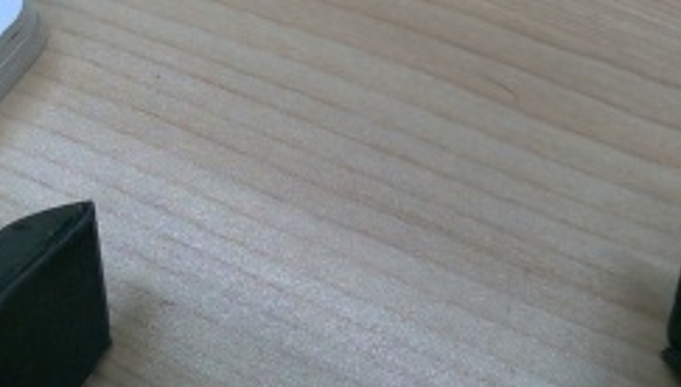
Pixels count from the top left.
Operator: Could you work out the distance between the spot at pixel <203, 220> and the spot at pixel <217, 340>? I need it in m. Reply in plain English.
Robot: Straight-line distance, the spot at pixel <203, 220> to the spot at pixel <217, 340>: 0.021 metres.
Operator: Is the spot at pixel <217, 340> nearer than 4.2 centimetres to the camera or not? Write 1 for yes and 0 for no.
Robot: 0
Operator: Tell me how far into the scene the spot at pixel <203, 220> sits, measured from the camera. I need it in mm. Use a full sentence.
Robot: The camera is separated from the spot at pixel <203, 220> by 106 millimetres.
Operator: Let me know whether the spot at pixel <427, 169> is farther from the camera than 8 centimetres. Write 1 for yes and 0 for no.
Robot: 1
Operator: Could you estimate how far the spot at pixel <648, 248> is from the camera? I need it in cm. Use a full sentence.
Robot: The camera is separated from the spot at pixel <648, 248> by 10.5 centimetres.
